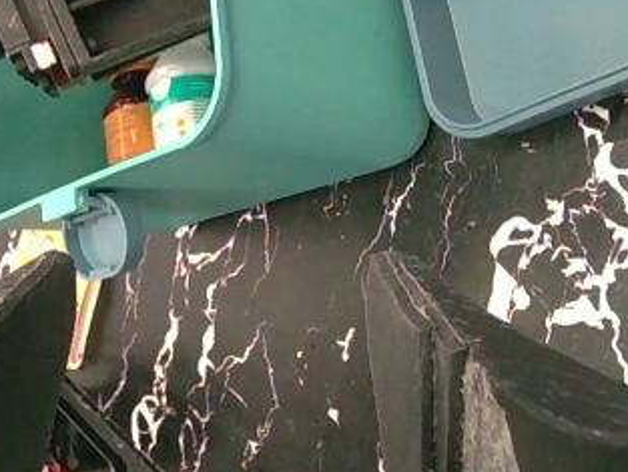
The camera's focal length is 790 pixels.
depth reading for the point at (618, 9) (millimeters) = 285
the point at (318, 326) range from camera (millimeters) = 386
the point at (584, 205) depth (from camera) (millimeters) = 296
